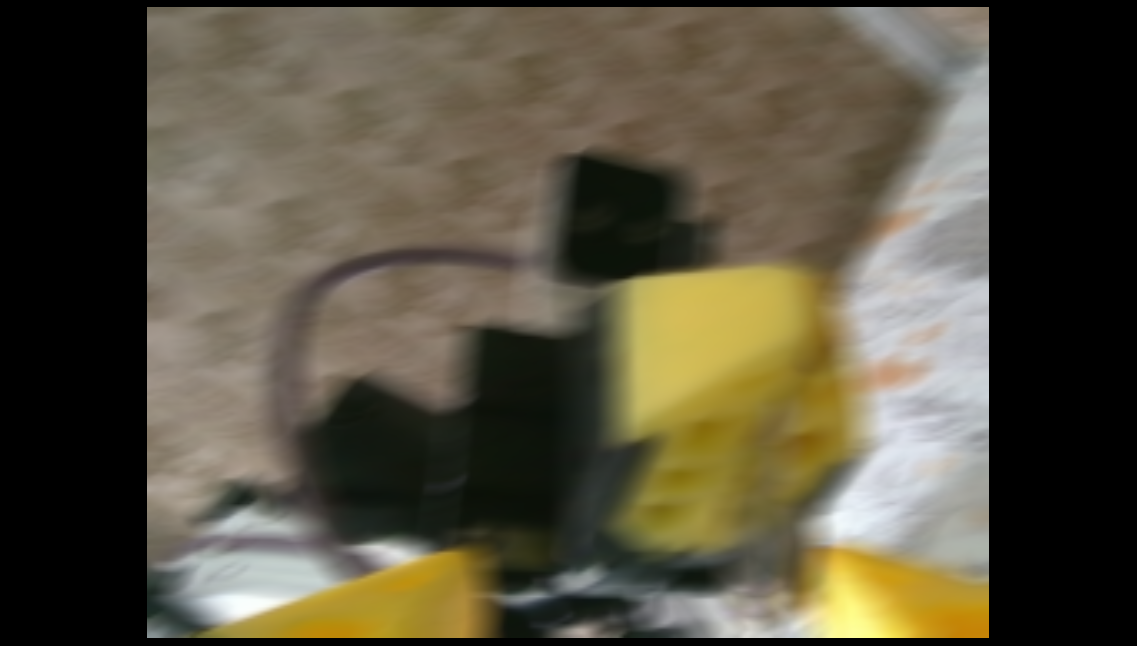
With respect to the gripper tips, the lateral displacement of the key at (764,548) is 21 mm right.
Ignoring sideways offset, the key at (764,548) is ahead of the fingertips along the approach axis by 12 mm.
